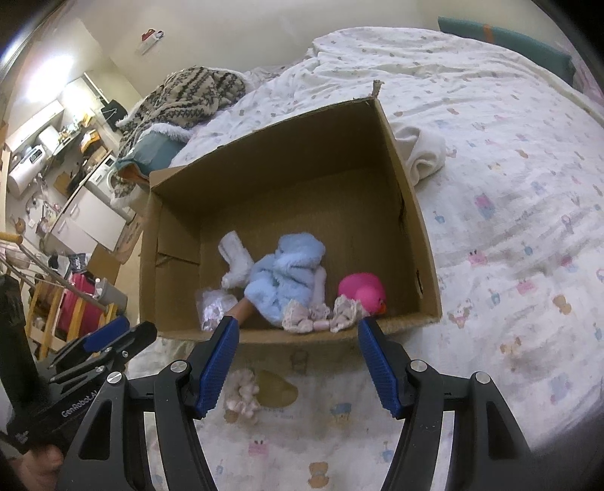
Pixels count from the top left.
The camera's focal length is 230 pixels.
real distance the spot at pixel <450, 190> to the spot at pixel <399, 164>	15 cm.
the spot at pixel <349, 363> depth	20 cm.
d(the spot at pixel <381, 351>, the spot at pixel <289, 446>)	17 cm.
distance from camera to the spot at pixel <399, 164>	14 cm.
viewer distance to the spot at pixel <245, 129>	62 cm.
